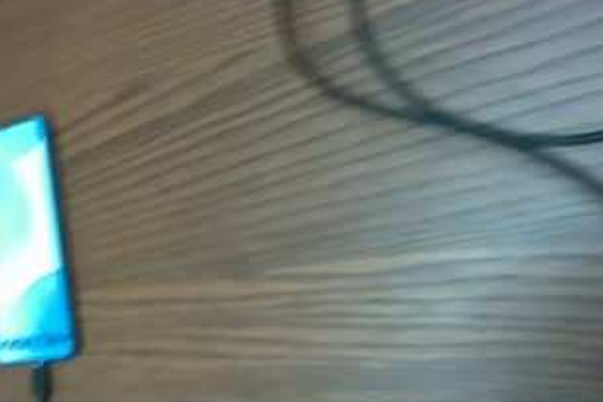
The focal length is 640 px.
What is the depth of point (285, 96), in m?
0.339
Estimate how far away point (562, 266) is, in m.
0.281
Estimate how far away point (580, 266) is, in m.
0.278
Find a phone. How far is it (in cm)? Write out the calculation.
Pixel: (10, 163)
Edges: (6, 128), (35, 362)
Size in pixels = √((35 − 6)² + (362 − 128)²) = 236 px
Actual size ≈ 15.6 cm
Distance = focal length × actual size ÷ size in pixels = 640 × 15.6 ÷ 236 = 42.3 cm
